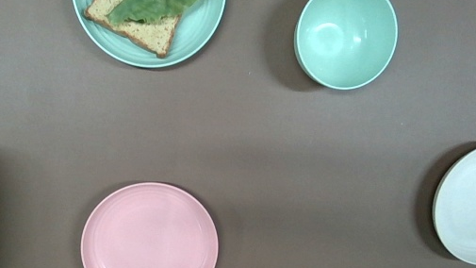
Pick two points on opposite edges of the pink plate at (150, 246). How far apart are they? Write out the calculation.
True span ≈ 20.3 cm
Edges: (80, 247), (218, 247)
Apparent span = 218 − 80 = 138 px
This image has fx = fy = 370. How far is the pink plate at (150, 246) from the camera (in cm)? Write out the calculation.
Distance from the camera = focal length × true span ÷ apparent span = 370 × 20.3 ÷ 138 = 54.4 cm
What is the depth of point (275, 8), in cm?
50.5
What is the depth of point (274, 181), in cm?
55.2
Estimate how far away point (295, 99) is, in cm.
53.1
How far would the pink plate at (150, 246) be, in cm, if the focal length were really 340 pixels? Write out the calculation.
Distance from the camera = focal length × true span ÷ apparent span = 340 × 20.3 ÷ 138 = 50.0 cm
